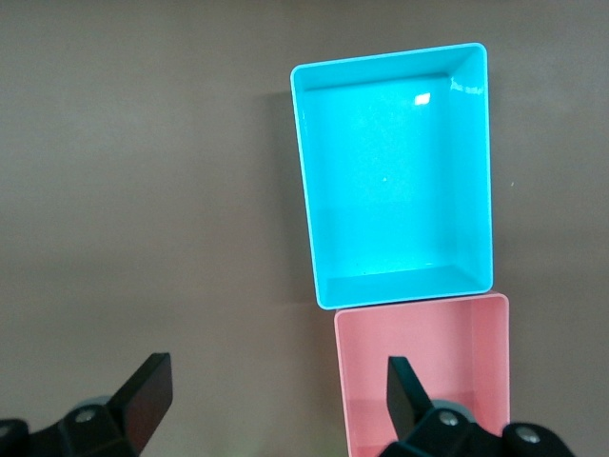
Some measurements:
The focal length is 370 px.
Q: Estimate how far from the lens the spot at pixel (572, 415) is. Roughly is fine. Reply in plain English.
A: I'd estimate 25 inches.
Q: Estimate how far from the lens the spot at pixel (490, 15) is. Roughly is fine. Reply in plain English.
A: I'd estimate 21 inches.
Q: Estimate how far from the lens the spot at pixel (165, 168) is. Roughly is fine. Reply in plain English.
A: I'd estimate 23 inches.
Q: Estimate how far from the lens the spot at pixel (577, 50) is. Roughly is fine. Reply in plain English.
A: I'd estimate 21 inches.
